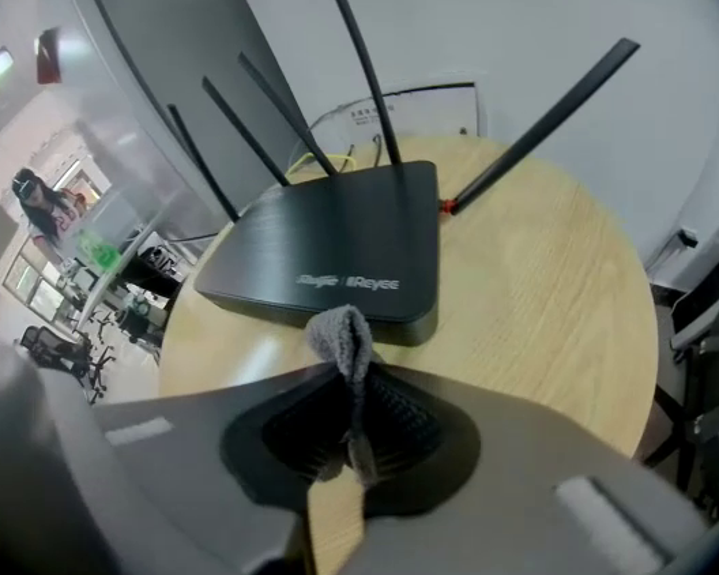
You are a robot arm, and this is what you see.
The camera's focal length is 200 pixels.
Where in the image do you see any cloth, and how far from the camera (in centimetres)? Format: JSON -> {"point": [343, 334], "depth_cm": 9.7}
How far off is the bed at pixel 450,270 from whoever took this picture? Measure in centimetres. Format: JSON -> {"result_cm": null}
